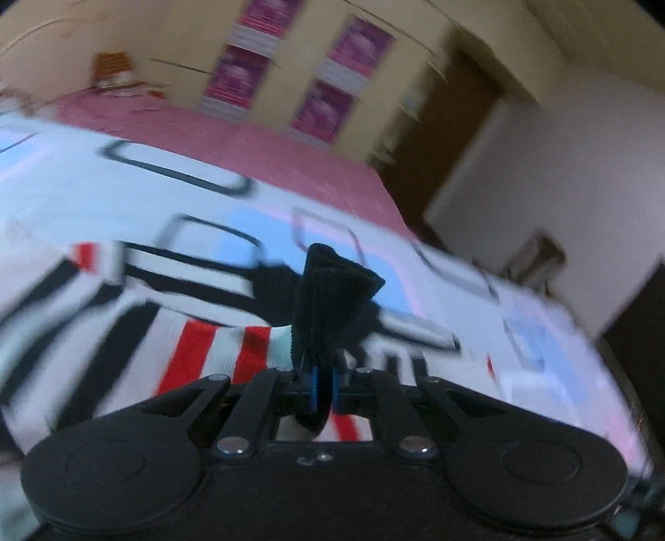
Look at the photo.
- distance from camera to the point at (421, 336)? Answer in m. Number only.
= 0.321
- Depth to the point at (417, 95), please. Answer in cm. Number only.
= 241.0
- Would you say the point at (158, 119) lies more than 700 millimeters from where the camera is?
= yes
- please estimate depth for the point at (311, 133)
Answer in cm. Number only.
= 226.0
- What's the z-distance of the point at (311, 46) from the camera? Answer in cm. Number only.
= 178.8
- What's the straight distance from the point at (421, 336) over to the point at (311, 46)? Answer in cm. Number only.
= 235.2
